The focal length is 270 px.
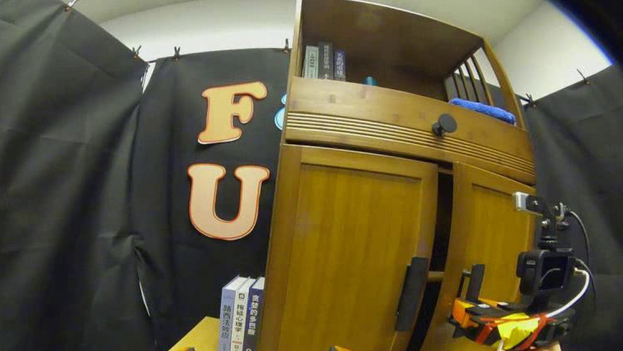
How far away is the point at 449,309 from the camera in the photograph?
362 millimetres

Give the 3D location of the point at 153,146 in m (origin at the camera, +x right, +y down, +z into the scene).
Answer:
(-0.654, -0.165, 0.978)

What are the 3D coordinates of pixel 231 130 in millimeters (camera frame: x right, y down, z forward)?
(-316, -216, 1031)

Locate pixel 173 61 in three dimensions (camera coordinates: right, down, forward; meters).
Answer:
(-0.644, -0.691, 1.101)

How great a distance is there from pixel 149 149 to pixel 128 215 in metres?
0.331

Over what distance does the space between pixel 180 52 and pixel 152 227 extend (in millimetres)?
1028

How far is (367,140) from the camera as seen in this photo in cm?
43.2

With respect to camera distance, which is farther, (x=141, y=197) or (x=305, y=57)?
(x=141, y=197)

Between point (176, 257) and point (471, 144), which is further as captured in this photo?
point (176, 257)

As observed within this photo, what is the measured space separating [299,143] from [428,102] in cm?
27.0

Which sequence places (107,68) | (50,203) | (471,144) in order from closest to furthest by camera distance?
(471,144), (50,203), (107,68)

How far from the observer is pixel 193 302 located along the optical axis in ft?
3.025

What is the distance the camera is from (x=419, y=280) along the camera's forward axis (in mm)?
366

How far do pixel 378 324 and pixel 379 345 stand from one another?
5.4 centimetres

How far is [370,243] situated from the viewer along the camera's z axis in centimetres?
39.5

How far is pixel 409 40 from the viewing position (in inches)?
28.89

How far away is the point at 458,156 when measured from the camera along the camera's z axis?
1.431ft

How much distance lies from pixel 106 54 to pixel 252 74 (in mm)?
675

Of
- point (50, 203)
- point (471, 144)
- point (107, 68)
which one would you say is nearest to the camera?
point (471, 144)

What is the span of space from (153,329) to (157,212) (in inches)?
23.73

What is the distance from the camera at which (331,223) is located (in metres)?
0.398

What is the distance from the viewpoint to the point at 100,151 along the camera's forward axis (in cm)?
77.0
